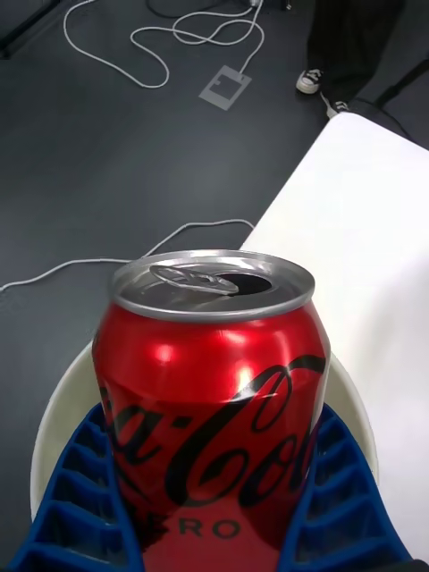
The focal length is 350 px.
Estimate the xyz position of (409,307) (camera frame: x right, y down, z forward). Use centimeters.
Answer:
(28.2, 2.7, 50.0)

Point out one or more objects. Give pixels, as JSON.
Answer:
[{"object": "can", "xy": [211, 406]}]

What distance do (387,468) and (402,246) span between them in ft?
1.029

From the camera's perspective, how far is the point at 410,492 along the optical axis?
0.422 metres

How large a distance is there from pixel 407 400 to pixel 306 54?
187.5 centimetres

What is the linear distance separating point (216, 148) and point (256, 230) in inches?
45.09

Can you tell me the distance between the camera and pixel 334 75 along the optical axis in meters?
1.564

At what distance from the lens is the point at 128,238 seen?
1.382m

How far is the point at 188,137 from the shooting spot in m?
1.566

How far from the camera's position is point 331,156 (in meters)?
0.583

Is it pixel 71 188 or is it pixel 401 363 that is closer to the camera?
pixel 401 363

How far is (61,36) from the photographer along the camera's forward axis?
69.82 inches

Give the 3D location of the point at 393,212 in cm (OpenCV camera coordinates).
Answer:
(28.6, -12.0, 55.2)

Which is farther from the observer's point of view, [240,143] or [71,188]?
[240,143]

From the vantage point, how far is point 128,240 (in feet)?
4.524

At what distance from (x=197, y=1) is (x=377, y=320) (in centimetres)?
213.1

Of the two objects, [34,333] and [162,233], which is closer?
[34,333]

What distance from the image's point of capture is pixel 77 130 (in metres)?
1.569
